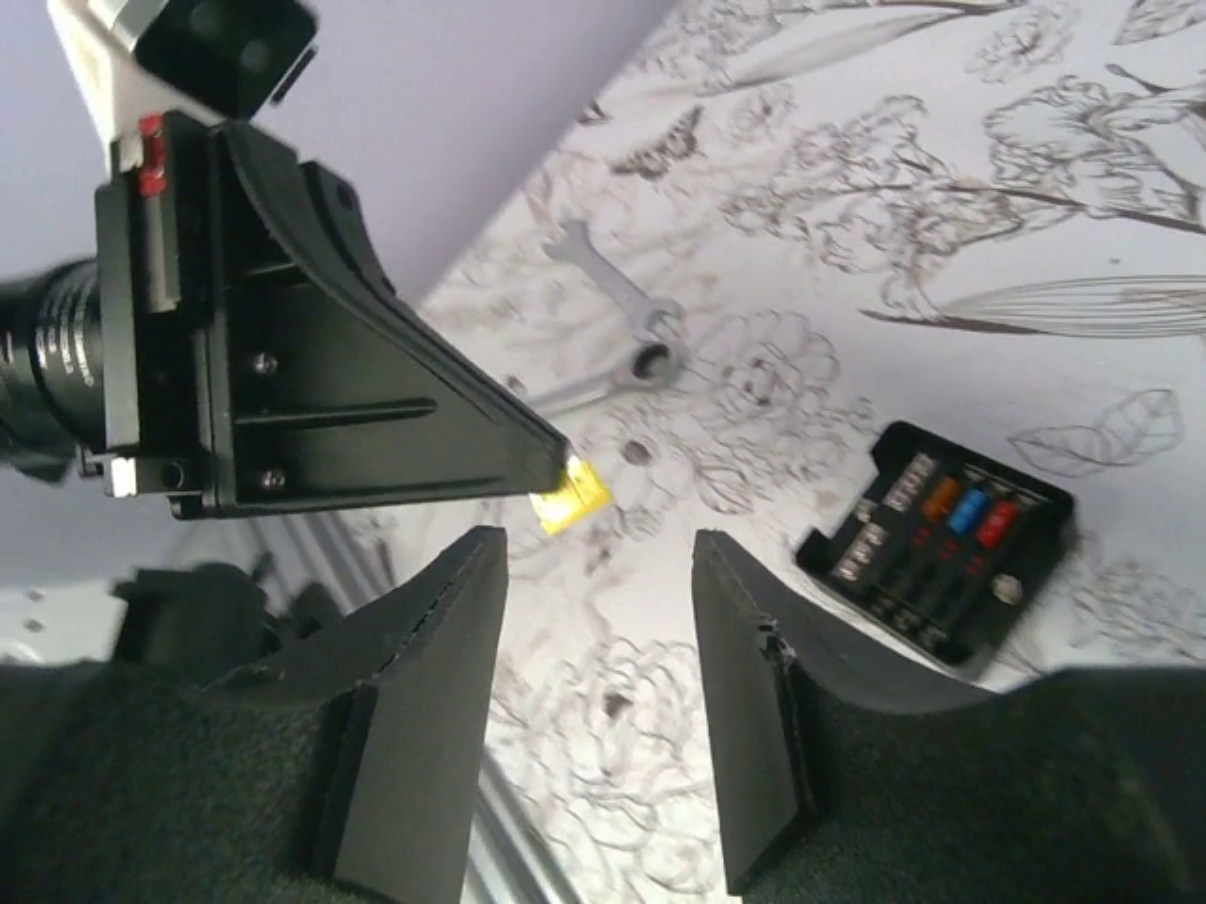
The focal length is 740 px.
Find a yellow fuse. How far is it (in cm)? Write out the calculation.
Pixel: (585, 494)
Opposite edges: (536, 511), (598, 475)
Apparent size = √((598 − 536)² + (511 − 475)²) = 72 px
Actual size ≈ 1.8 cm
Distance = focal length × actual size ÷ apparent size = 740 × 1.8 ÷ 72 = 18.5 cm
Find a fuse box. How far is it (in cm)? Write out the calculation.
Pixel: (952, 541)
Opposite edges: (880, 625), (995, 462)
Apparent size = √((995 − 880)² + (625 − 462)²) = 199 px
Actual size ≈ 8.6 cm
Distance = focal length × actual size ÷ apparent size = 740 × 8.6 ÷ 199 = 32.0 cm
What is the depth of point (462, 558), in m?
0.121
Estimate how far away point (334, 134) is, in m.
0.619
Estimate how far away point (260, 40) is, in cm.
21.1
